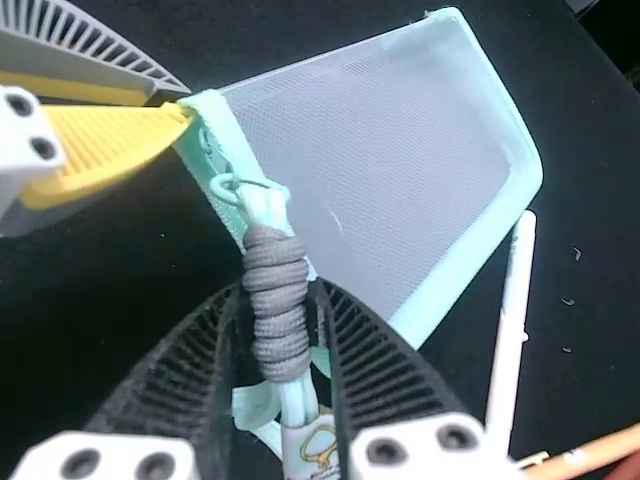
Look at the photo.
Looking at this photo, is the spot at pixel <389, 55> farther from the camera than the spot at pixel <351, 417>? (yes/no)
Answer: Yes.
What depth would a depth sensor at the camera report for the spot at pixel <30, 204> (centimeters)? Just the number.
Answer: 9.2
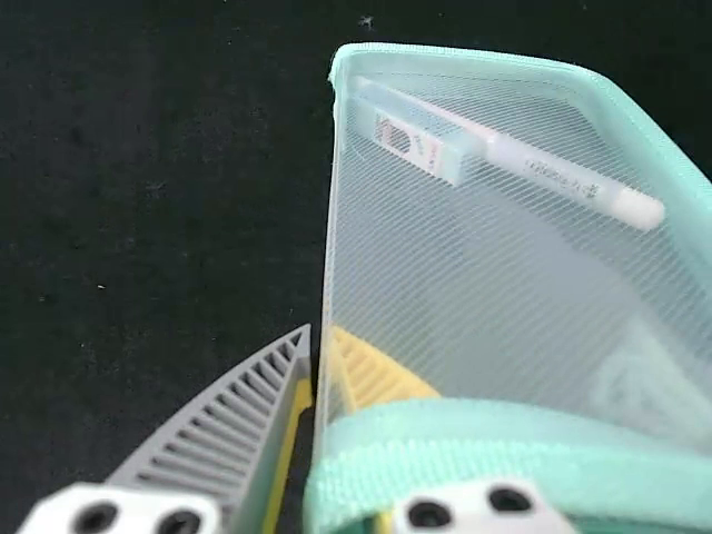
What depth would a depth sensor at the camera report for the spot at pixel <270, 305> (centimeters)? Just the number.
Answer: 21.0
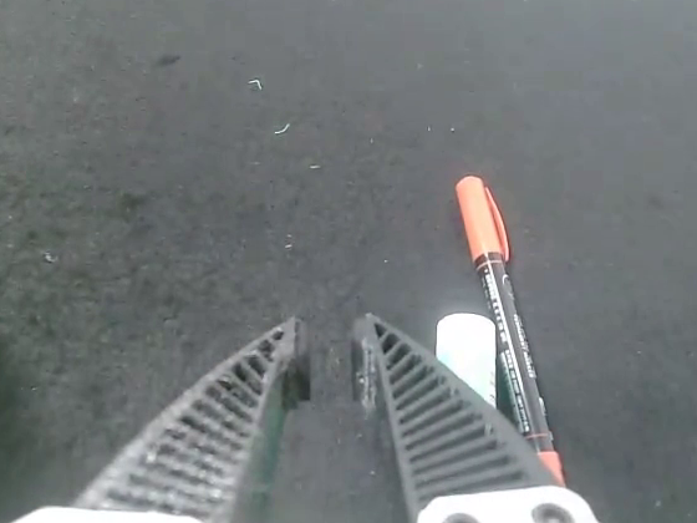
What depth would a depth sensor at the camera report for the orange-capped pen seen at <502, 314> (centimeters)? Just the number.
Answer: 20.5
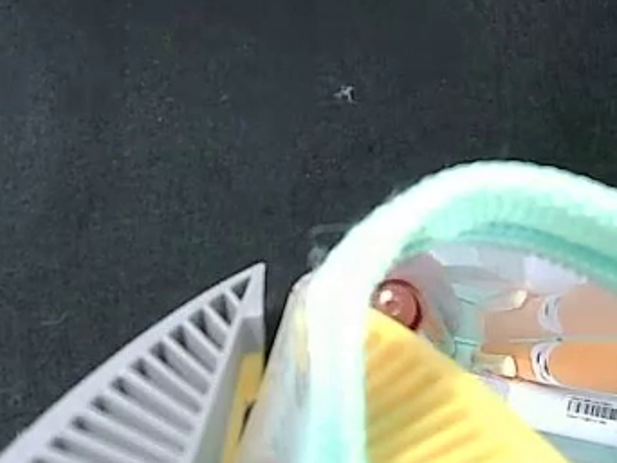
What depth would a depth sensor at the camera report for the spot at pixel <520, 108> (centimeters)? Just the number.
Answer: 17.9
